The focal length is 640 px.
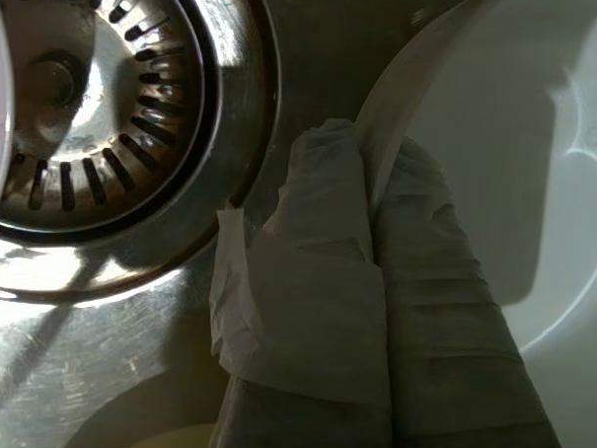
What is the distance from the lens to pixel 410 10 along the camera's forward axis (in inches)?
8.30

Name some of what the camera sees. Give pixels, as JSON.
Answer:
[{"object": "strainer drain", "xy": [101, 75]}]

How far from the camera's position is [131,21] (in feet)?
0.585

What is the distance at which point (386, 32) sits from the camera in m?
0.213

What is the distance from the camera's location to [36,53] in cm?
17.4

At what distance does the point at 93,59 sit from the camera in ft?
0.586

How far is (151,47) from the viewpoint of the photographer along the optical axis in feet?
0.602
